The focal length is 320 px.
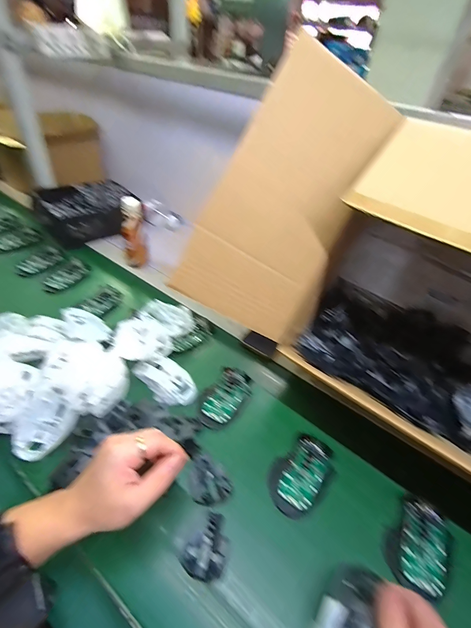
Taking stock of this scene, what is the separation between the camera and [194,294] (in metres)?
0.393

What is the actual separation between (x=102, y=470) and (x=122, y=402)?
0.636 ft

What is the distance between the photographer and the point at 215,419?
50.5 cm

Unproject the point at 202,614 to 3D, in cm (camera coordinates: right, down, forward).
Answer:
(-3.6, 32.1, 34.0)

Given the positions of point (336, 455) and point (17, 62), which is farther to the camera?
point (17, 62)

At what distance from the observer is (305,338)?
0.498 meters

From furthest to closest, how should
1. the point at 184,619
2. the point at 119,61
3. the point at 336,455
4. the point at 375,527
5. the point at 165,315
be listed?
the point at 119,61 → the point at 165,315 → the point at 336,455 → the point at 375,527 → the point at 184,619

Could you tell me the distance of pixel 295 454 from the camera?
474 millimetres

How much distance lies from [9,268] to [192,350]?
21.10 inches

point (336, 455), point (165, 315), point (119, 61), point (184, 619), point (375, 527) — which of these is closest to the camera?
point (184, 619)

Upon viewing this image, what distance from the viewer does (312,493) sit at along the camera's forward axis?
43.6 cm

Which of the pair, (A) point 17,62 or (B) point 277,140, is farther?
(A) point 17,62

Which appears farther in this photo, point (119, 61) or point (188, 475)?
point (119, 61)

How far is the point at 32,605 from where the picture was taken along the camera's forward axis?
27.3 centimetres

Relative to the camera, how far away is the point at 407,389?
467mm

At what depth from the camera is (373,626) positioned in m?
0.299

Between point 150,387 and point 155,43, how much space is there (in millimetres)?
995

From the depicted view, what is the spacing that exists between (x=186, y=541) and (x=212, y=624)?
8.0 centimetres

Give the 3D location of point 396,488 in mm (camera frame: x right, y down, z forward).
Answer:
(224, 243, 444)

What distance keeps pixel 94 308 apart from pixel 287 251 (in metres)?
0.440

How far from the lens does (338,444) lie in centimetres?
51.6

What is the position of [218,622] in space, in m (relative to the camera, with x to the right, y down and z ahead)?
(-0.017, 0.326, 0.337)

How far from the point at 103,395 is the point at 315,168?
17.15 inches
